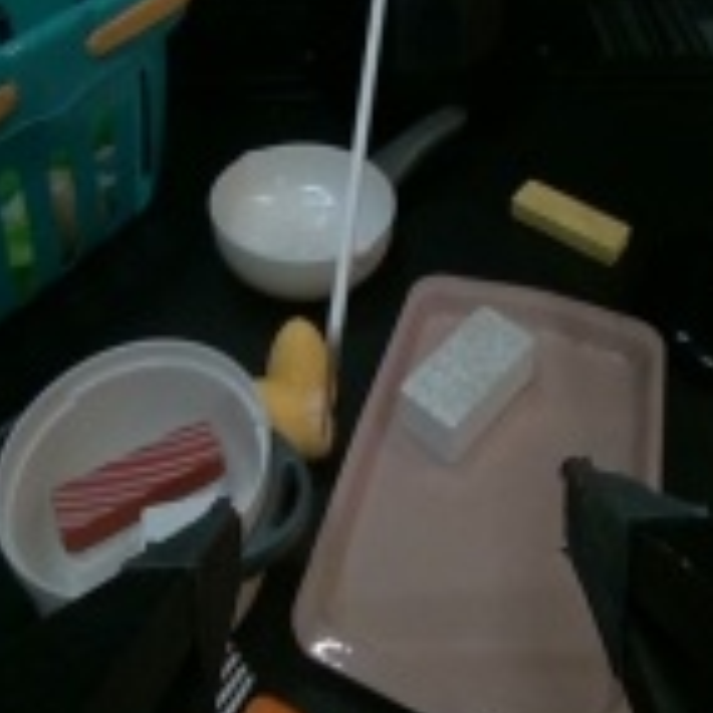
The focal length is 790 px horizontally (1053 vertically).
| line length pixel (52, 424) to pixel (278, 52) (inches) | 15.0 |
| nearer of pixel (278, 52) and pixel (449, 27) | pixel (449, 27) |
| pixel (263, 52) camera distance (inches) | 25.9 |
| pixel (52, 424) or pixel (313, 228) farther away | pixel (313, 228) |
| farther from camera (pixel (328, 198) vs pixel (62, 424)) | pixel (328, 198) |
